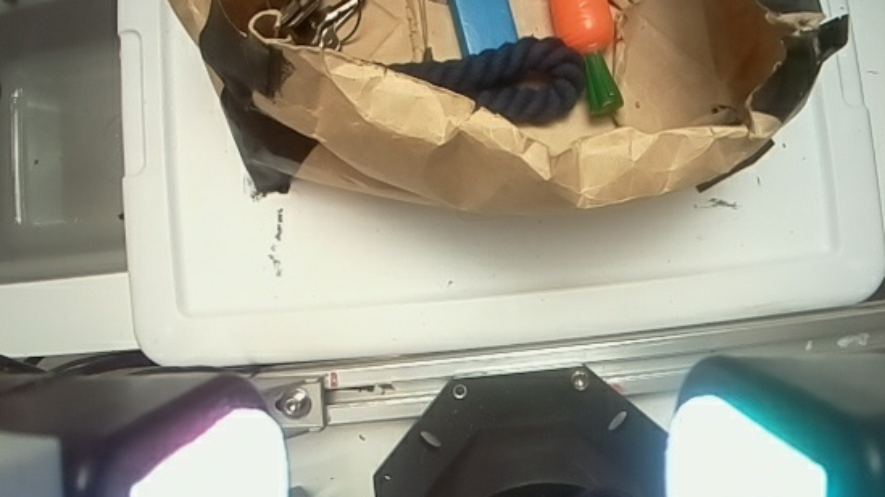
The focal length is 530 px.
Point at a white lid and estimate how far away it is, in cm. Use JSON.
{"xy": [502, 262], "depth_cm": 28.0}
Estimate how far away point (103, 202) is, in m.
0.288
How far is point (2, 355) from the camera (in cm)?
28.3
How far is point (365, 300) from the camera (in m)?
0.280
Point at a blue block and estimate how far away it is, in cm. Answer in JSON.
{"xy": [486, 8], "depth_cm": 27.5}
